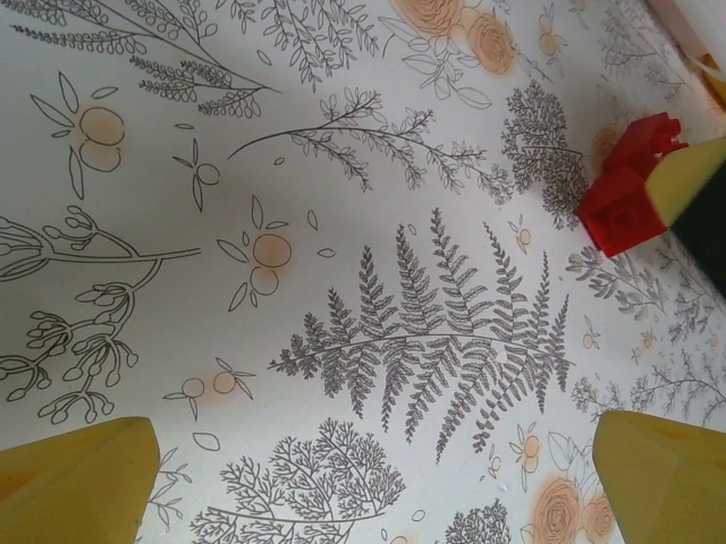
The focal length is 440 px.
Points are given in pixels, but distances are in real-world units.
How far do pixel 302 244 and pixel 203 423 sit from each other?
6.3 centimetres

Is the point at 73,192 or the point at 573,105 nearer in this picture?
the point at 73,192

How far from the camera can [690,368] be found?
30.0cm

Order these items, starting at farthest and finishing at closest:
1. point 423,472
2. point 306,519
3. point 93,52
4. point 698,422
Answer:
point 698,422 > point 423,472 > point 306,519 > point 93,52

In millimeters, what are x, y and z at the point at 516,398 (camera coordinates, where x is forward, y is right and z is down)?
(204, 69, 58)

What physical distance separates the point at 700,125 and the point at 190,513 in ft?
1.288

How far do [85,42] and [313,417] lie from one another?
0.423 ft

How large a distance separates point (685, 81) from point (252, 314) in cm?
34.3

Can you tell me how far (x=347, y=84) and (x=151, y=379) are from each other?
118 mm

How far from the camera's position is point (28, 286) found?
10.9 cm

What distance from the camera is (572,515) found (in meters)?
0.224

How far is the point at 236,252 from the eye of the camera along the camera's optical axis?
137 millimetres

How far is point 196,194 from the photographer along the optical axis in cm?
13.1

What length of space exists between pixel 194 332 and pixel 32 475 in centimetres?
6.2

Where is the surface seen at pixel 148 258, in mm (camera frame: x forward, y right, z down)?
(124, -62, -4)

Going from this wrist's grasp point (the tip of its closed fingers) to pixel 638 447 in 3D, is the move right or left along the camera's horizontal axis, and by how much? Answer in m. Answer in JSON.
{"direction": "right", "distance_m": 0.047}

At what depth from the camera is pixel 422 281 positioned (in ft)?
0.577

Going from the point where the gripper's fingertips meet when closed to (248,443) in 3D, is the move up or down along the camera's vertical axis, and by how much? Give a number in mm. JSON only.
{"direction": "down", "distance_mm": 19}

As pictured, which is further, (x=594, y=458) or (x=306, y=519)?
(x=306, y=519)

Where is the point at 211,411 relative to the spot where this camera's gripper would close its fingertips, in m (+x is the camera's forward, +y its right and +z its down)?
(0.038, -0.048, 0.007)

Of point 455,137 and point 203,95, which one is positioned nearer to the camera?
point 203,95

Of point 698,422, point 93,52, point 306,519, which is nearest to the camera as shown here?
point 93,52

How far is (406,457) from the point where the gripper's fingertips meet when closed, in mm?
86

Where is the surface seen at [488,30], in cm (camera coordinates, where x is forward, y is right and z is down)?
(20.1, 5.6, -11.1)

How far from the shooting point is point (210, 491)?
0.429 feet

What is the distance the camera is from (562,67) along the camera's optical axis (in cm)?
23.0

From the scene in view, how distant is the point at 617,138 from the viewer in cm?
25.8
